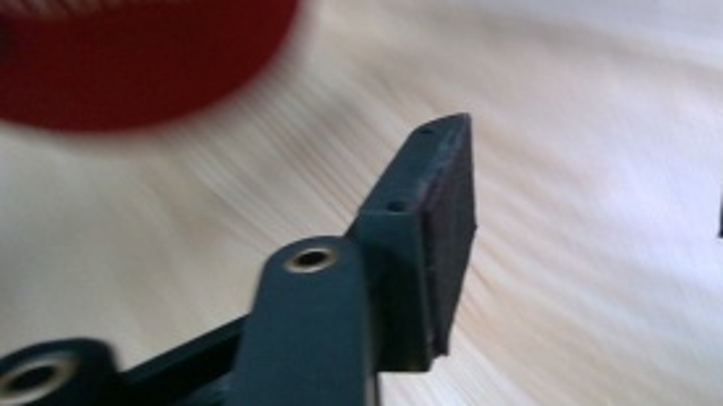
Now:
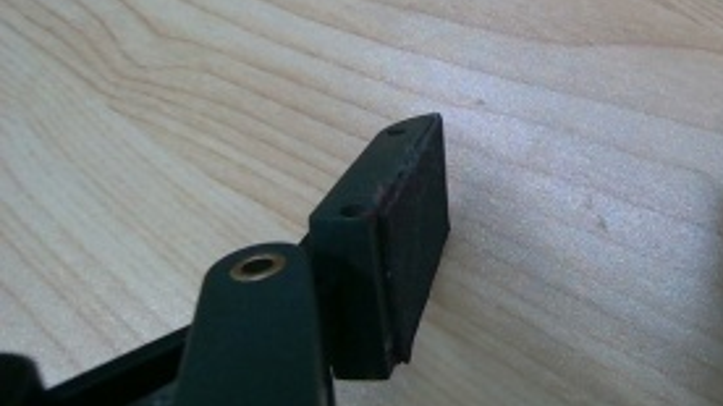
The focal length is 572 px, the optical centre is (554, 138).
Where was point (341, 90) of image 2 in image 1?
[605, 343]
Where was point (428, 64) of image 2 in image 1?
[659, 328]
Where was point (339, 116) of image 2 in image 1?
[604, 363]
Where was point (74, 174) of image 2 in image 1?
[456, 386]
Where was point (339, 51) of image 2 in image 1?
[602, 313]
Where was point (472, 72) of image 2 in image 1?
[689, 336]
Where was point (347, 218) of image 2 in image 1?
on the gripper
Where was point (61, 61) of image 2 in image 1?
hidden
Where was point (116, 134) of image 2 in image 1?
[476, 362]
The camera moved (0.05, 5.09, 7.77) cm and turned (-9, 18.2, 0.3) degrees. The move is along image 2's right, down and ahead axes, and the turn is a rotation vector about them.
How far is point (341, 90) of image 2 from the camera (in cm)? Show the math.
Match in image 1: (605, 343)
Lens distortion: small
Without the rotation = (605, 343) rotated by (9, -18.2, -0.3) degrees = (423, 249)
Shift in y = 249 - 90 = 159 px
Pixels from centre = 249 - 138 = 111 px
Depth = (focal length × move down - pixels from centre × move ahead) / shift = (572 × 5.09 - 111 × 7.77) / 159 = (2911.48 - 862.47) / 159 = 2049.01 / 159 = 12.9 cm
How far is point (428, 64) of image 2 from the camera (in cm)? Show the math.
Match in image 1: (659, 328)
Lens distortion: small
Without the rotation = (659, 328) rotated by (9, -18.2, -0.3) degrees = (476, 231)
Shift in y = 231 - 64 = 167 px
Pixels from centre = 231 - 138 = 93 px
Depth = (focal length × move down - pixels from centre × move ahead) / shift = (572 × 5.09 - 93 × 7.77) / 167 = (2911.48 - 722.61) / 167 = 2188.87 / 167 = 13.1 cm
